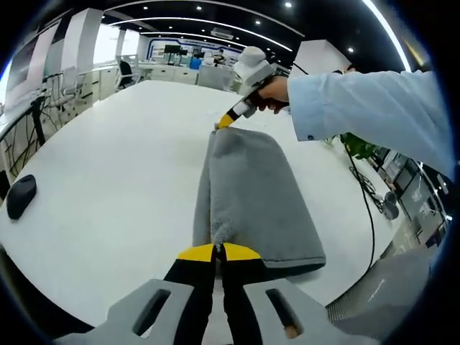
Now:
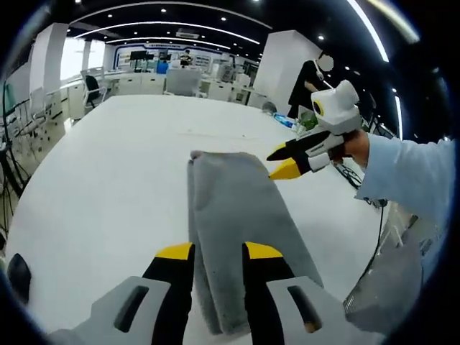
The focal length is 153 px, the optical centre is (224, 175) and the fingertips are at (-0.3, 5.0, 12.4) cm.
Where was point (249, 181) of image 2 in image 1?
[264, 159]
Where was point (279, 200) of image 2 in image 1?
[292, 183]
